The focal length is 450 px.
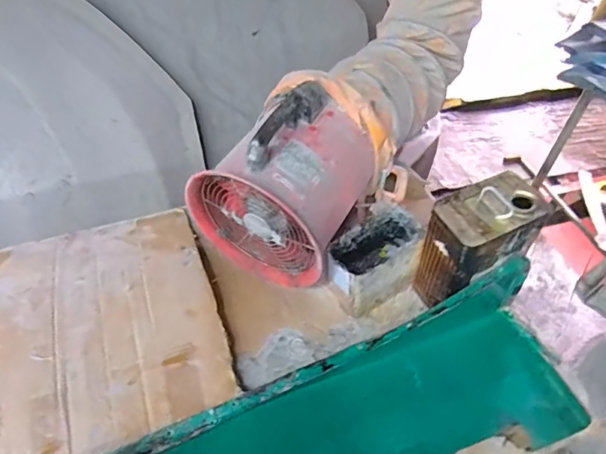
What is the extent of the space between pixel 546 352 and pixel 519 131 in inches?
79.07

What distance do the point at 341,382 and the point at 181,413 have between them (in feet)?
0.868

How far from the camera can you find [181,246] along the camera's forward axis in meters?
0.941

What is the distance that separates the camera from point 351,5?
1.711m

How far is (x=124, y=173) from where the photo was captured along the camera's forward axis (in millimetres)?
1542

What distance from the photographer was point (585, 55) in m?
1.576

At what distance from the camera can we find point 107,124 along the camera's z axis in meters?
1.549

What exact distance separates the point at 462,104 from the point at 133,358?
90.34 inches

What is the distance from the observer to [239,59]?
5.252 feet

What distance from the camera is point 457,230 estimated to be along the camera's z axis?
71.5cm

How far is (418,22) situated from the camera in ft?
3.866

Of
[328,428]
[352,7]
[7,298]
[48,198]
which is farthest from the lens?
[352,7]

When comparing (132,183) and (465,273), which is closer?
(465,273)

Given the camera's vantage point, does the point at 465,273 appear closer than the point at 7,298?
Yes

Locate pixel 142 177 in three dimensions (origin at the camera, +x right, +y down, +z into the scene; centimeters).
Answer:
(-54.9, -16.8, 155.4)

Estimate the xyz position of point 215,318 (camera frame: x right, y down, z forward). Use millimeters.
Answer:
(-159, 166, 828)

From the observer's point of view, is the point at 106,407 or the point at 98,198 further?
the point at 98,198

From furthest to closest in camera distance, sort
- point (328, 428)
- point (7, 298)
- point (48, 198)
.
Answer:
point (48, 198), point (7, 298), point (328, 428)

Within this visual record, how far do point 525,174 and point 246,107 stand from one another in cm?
151.0

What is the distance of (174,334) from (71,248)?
0.335 m

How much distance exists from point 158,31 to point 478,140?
1.704 metres

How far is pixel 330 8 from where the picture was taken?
1670 millimetres

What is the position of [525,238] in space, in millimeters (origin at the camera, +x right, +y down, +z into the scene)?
(367, 19, 748)
